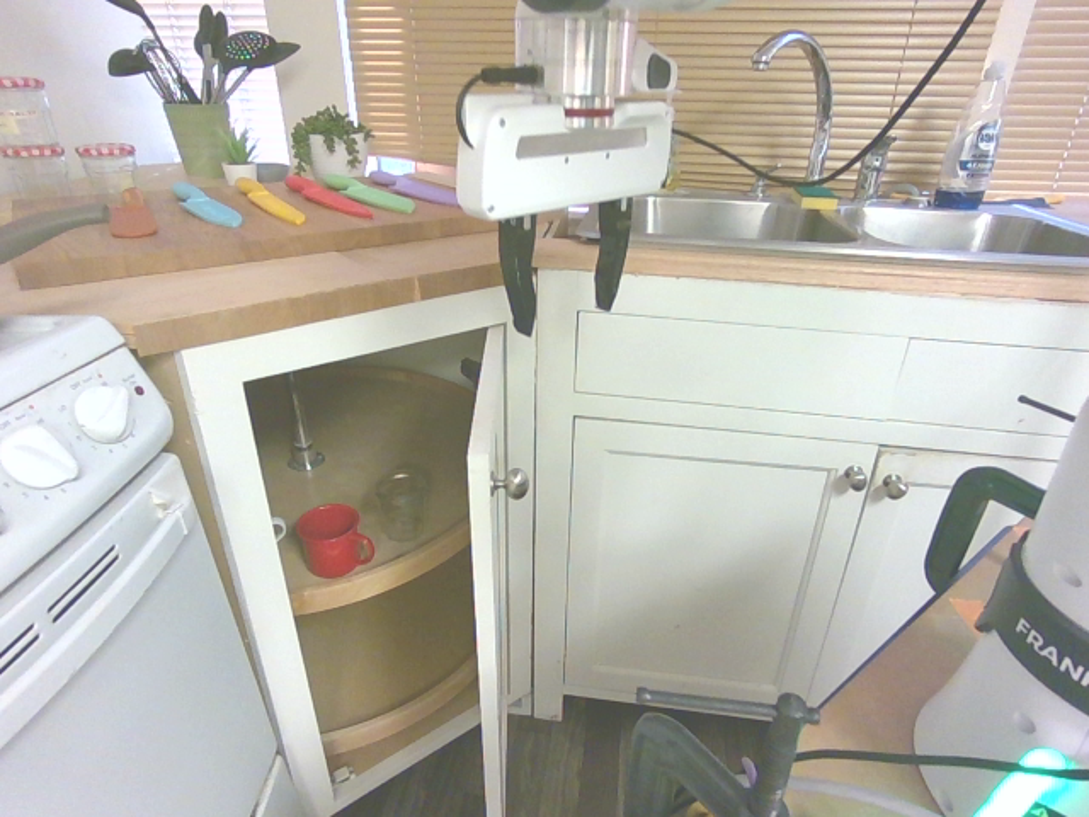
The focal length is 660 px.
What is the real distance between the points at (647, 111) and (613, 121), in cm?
3.4
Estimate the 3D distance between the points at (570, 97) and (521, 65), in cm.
4.1
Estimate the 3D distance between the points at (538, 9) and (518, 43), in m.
0.110
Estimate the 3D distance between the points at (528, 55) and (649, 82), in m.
0.096
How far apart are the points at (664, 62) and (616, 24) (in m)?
0.071
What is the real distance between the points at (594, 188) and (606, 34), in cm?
10.8
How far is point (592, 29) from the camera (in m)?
0.431
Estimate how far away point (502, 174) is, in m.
0.451
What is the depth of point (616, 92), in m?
0.459
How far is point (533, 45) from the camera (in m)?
0.445
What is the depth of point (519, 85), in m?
0.455
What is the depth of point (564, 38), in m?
0.434
